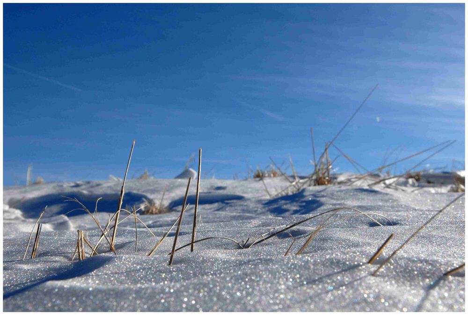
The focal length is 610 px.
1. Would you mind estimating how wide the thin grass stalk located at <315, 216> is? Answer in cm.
Around 0.3 cm
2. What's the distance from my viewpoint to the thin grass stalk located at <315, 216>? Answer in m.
Around 0.866 m
